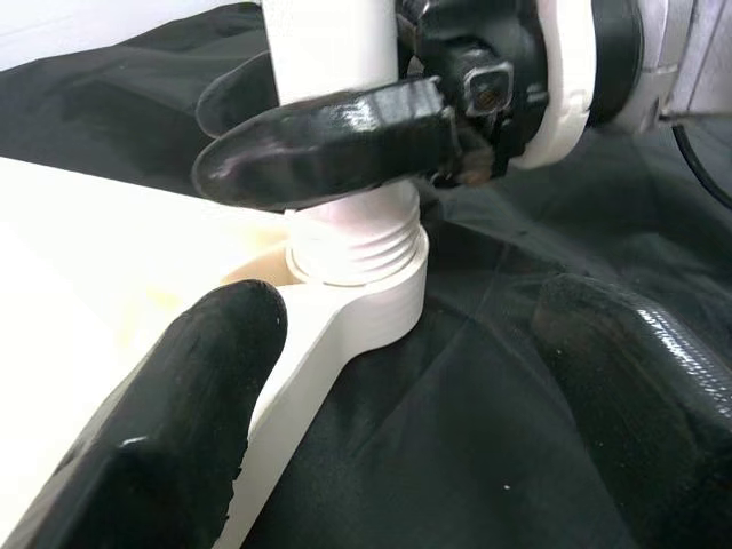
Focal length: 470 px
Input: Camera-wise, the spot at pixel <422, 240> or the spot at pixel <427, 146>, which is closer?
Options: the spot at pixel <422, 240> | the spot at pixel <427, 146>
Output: the spot at pixel <427, 146>
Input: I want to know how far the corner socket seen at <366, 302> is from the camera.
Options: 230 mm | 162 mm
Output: 162 mm
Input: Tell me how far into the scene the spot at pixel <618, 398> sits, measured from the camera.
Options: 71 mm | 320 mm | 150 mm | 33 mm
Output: 71 mm
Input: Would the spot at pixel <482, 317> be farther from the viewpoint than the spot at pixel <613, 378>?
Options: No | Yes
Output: Yes
